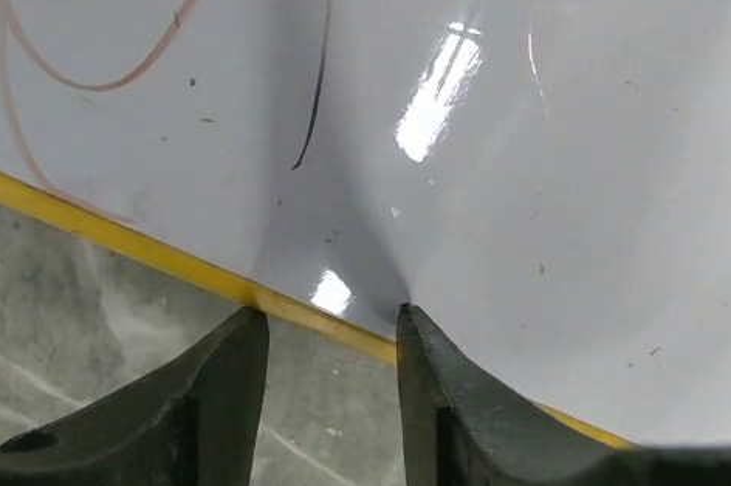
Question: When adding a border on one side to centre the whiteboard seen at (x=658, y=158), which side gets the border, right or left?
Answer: Right

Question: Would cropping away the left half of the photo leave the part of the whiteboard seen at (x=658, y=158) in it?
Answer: Yes

